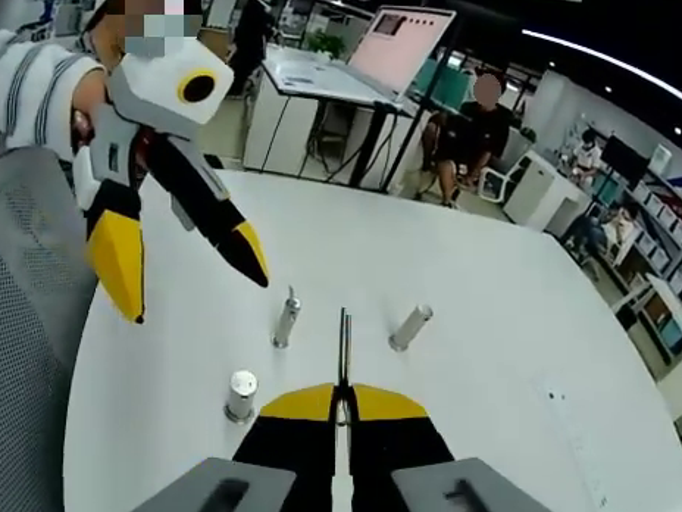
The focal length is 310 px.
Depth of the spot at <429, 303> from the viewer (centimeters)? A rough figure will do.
About 43 centimeters from the camera.
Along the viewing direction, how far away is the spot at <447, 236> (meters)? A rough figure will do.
I'd estimate 0.60 meters.
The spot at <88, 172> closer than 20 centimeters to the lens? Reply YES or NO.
YES
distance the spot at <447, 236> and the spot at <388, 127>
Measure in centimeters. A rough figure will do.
The distance is about 159 centimeters.
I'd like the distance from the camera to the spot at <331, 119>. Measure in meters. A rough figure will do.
Roughly 2.44 meters.
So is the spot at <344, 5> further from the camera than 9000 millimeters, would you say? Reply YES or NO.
NO
